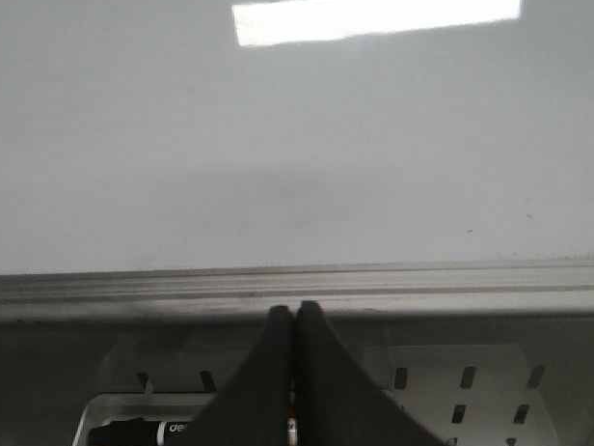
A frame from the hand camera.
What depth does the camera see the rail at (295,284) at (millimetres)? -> 189 millimetres.
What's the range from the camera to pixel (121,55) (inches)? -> 7.8 inches or so.
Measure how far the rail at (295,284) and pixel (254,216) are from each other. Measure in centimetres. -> The distance is about 3.3 centimetres.
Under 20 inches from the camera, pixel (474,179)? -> Yes.
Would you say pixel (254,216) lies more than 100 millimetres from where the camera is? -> Yes.
